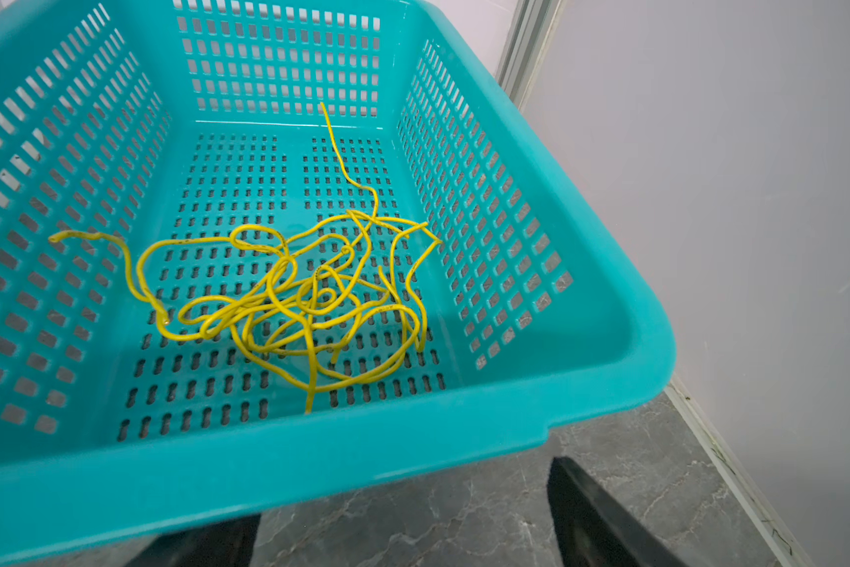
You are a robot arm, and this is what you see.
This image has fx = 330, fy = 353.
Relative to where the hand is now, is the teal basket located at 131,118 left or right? left
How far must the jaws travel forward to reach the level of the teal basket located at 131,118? 19.7 centimetres
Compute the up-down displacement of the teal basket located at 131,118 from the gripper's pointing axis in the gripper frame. up 8.0 centimetres
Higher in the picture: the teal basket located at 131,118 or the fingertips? the teal basket located at 131,118
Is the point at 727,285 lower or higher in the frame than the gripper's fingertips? higher
